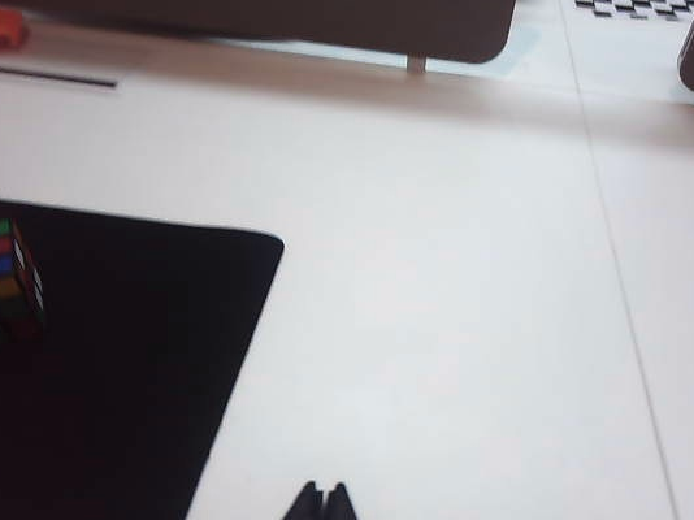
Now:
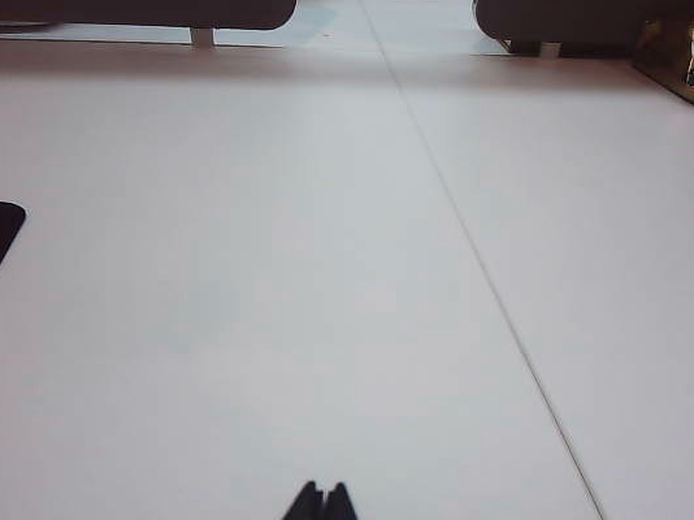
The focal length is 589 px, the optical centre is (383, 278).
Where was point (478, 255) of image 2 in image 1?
[636, 343]
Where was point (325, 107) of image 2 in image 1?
[518, 156]
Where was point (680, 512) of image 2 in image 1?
out of view
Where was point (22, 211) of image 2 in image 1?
[282, 243]
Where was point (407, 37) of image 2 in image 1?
[605, 72]
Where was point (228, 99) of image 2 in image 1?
[434, 138]
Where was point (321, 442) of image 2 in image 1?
[489, 489]
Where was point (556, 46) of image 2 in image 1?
out of view
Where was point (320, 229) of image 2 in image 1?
[502, 292]
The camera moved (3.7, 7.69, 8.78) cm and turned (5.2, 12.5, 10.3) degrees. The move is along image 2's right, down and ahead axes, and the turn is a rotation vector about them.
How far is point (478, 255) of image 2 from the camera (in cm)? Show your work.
Same point in image 1: (636, 343)
Lens distortion: small
Without the rotation = (636, 343) rotated by (-5.2, -12.5, -10.3) degrees = (509, 359)
Disparity in y = 359 − 255 = 104 px
Pixels from centre = 359 − 278 = 81 px
Depth = (focal length × move down − pixels from centre × move ahead) / disparity = (589 × 7.69 − 81 × 8.78) / 104 = (4529.41 − 711.18) / 104 = 3818.23 / 104 = 36.7 cm
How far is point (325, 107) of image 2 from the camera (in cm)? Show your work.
Same point in image 1: (518, 156)
Lens distortion: small
Without the rotation = (518, 156) rotated by (-5.2, -12.5, -10.3) degrees = (369, 203)
Disparity in y = 203 − 107 = 96 px
Pixels from centre = 203 − 278 = -75 px
Depth = (focal length × move down − pixels from centre × move ahead) / disparity = (589 × 7.69 − (-75) × 8.78) / 96 = (4529.41 − (-658.5)) / 96 = 5187.91 / 96 = 54.0 cm
